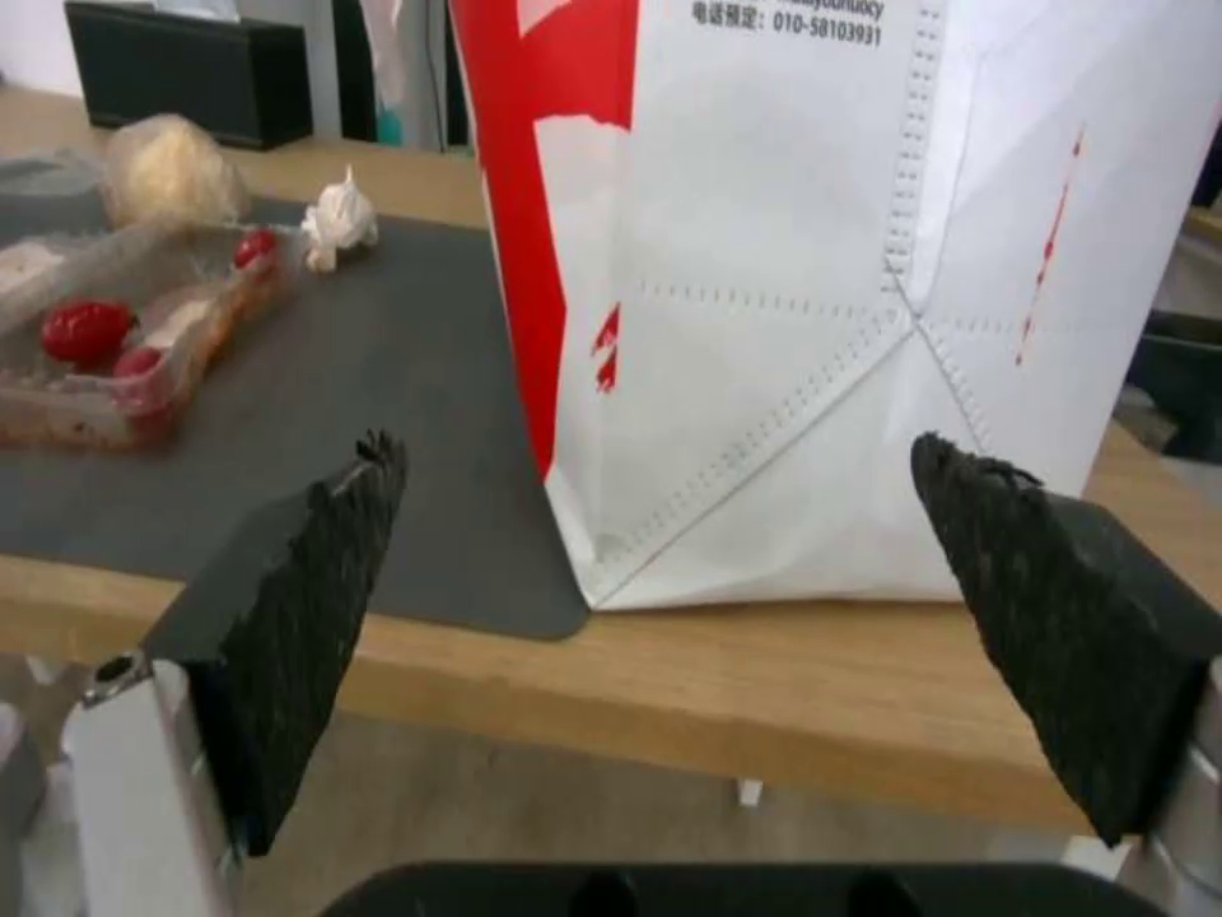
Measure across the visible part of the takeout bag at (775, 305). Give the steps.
Physical size ~ 23.6 cm
Edges: (504, 305), (1151, 305)
Size in the image = 1151 - 504 = 647 px
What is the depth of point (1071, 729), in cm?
8.9
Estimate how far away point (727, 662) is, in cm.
22.4
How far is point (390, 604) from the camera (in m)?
0.23
